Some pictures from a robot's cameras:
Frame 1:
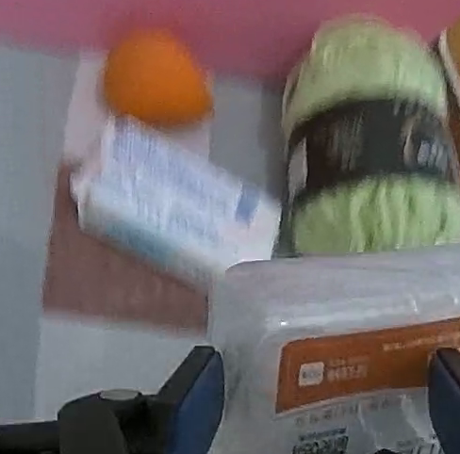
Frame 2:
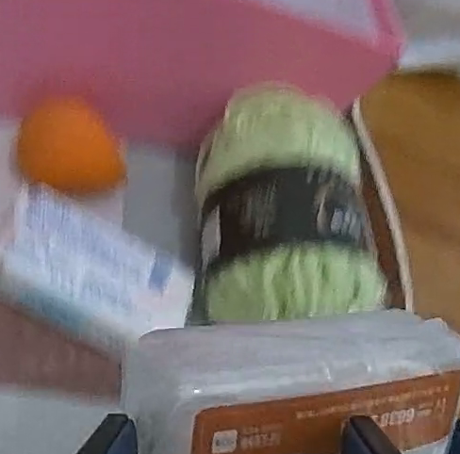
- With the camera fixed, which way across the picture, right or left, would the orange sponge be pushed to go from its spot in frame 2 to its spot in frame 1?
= right
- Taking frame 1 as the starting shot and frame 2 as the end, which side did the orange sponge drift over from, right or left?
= right
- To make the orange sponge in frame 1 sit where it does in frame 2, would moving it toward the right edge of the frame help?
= no
